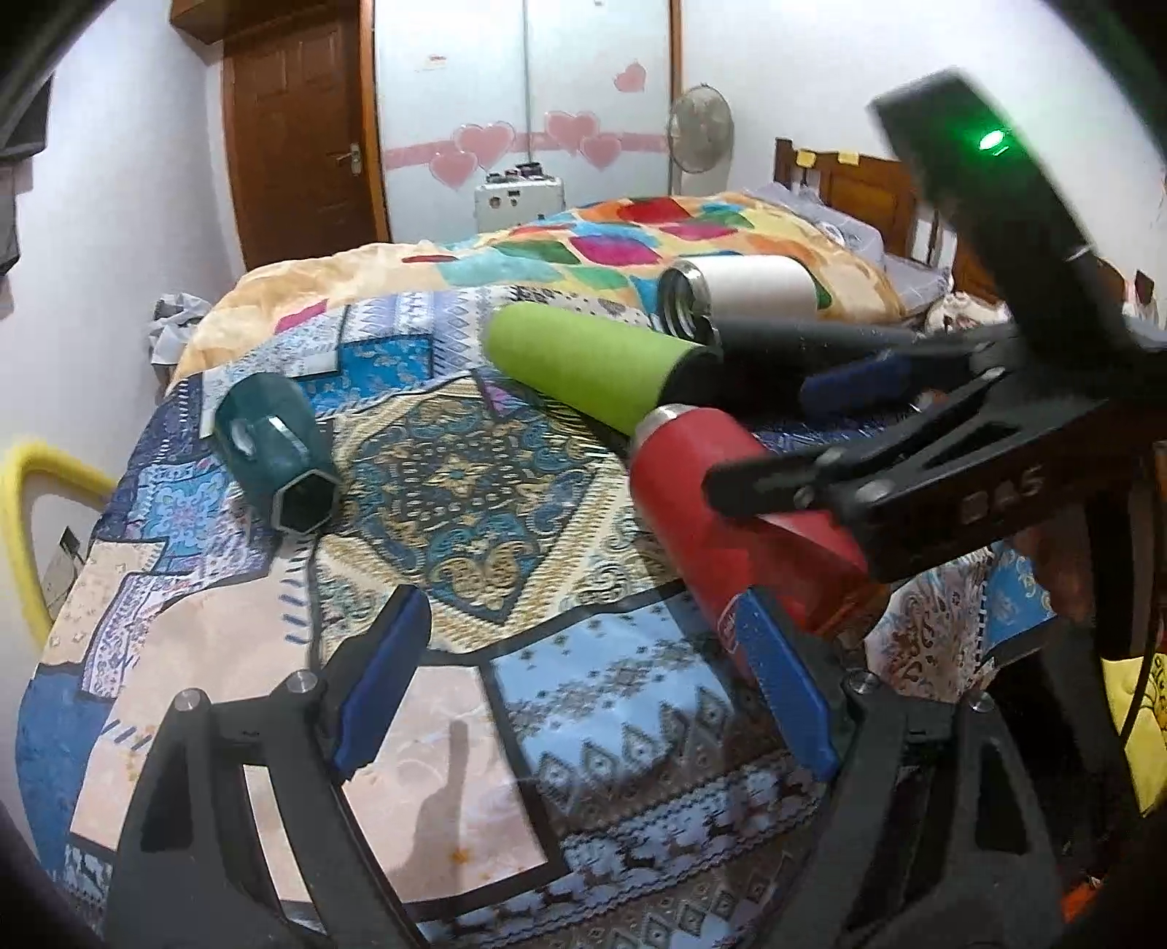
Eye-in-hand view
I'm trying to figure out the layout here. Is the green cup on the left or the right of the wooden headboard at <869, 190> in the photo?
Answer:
Left
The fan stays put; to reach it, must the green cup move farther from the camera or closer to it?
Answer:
Farther
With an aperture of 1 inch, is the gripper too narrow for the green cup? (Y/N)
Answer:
Y
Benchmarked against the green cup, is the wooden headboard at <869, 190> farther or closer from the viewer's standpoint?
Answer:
Farther
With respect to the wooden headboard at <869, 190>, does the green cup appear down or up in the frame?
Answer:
Down
